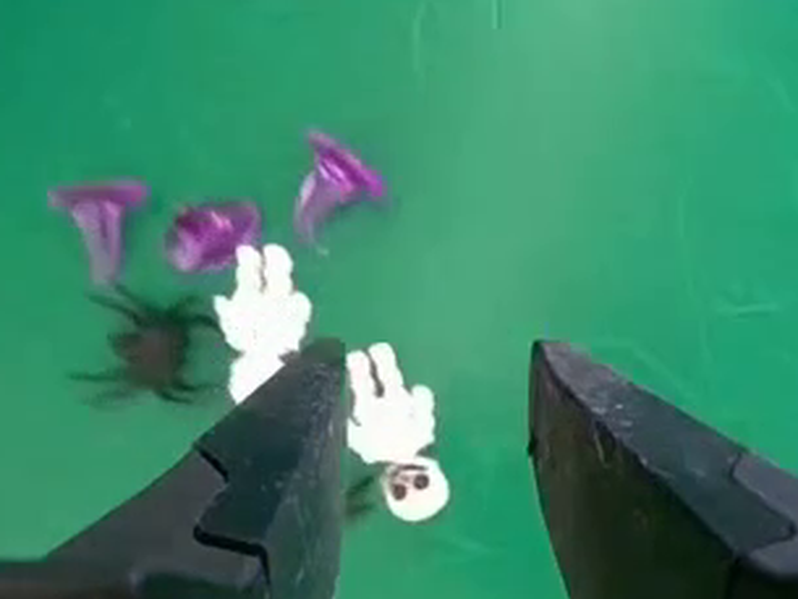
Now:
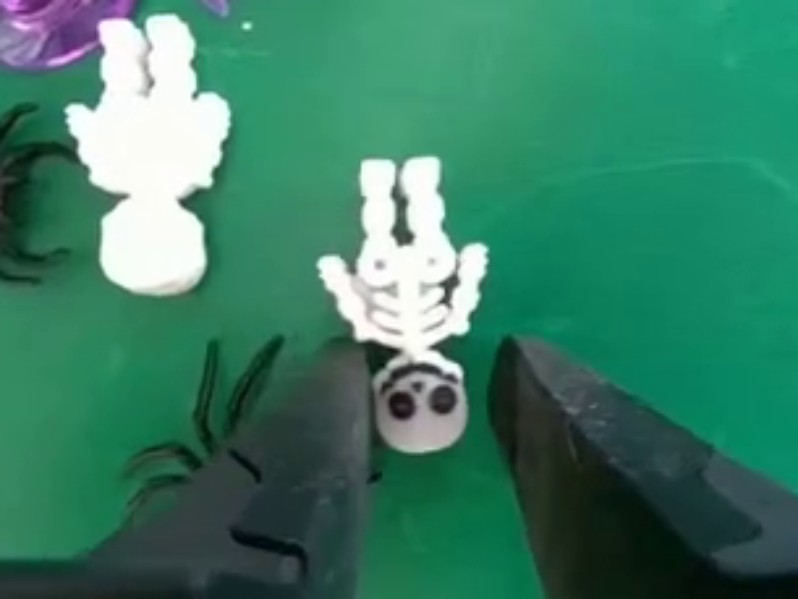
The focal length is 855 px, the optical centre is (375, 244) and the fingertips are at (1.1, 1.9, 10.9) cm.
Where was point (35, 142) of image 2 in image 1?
[194, 317]
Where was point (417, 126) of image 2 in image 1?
[422, 318]
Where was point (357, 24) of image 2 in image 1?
[392, 255]
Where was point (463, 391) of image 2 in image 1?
[439, 474]
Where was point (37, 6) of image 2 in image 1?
[200, 236]
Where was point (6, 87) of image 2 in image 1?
[179, 284]
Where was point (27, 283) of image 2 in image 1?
[183, 403]
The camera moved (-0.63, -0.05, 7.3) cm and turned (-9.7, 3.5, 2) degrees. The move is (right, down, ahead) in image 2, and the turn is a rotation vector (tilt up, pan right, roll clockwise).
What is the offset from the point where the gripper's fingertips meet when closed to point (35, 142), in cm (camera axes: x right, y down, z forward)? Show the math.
In image 1: (194, 317)
Lens distortion: small
Corrected for the turn = (194, 317) rotated by (9.7, -3.5, -2) degrees = (139, 179)
Disparity in x = 139 - 35 = 104 px
Pixels from centre = 139 - 375 = -236 px
Depth = (focal length * move right - pixels from centre * move ahead) / disparity = (855 * (-0.63) - (-236) * 7.3) / 104 = (-538.65 - (-1722.8)) / 104 = 1184.15 / 104 = 11.4 cm
Right of the camera = (x - centre x) * depth / focal length = (35 - 375) * 11.4 / 855 = -4.5 cm
Down from the camera = (y - centre y) * depth / focal length = (142 - 244) * 11.4 / 855 = -1.4 cm
Offset = (right, down, depth) - fingertips = (-4.5, -1.4, 11.4) - (1.1, 1.9, 10.9) = (-5.6, -3.3, 0.5) cm
Between the fingers? no
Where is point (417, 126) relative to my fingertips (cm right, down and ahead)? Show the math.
In image 1: (422, 318)
Lens distortion: small
Corrected for the turn = (422, 318) rotated by (9.7, -3.5, -2) degrees = (370, 172)
Disparity in x = 370 - 417 = -47 px
Pixels from centre = 370 - 375 = -5 px
Depth = (focal length * move right - pixels from centre * move ahead) / disparity = (855 * (-0.63) - (-5) * 7.3) / (-47) = (-538.65 - (-36.5)) / (-47) = -502.15 / (-47) = 10.7 cm
Right of the camera = (x - centre x) * depth / focal length = (417 - 375) * 10.7 / 855 = 0.5 cm
Down from the camera = (y - centre y) * depth / focal length = (126 - 244) * 10.7 / 855 = -1.5 cm
Offset = (right, down, depth) - fingertips = (0.5, -1.5, 10.7) - (1.1, 1.9, 10.9) = (-0.6, -3.4, -0.2) cm
Between the fingers? no
